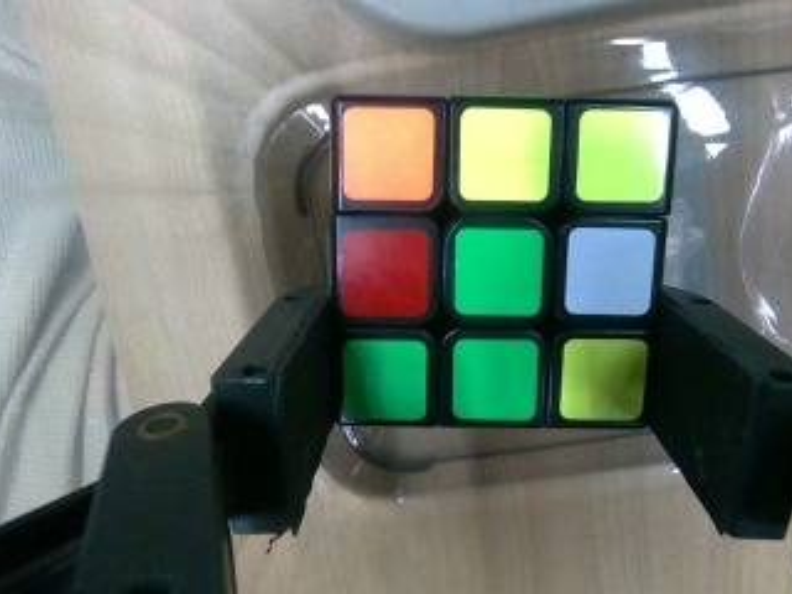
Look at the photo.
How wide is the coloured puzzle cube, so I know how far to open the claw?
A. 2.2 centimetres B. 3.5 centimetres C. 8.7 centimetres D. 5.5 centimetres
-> D
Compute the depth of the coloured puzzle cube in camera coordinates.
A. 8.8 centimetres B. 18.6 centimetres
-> A
